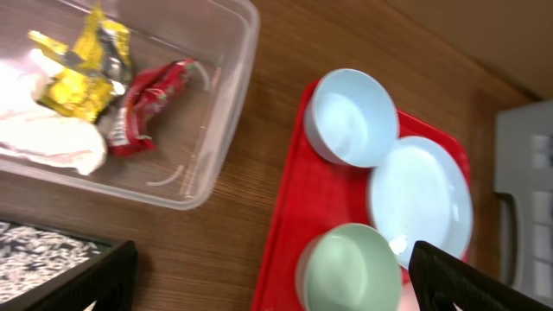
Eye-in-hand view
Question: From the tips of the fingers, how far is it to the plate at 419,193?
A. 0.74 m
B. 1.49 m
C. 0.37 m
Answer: C

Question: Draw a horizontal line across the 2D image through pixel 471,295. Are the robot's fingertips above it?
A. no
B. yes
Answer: B

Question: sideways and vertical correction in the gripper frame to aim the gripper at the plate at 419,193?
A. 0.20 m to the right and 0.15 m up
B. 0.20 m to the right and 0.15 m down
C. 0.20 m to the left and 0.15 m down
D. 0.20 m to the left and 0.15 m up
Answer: B

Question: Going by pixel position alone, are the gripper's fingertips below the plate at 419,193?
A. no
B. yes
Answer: B

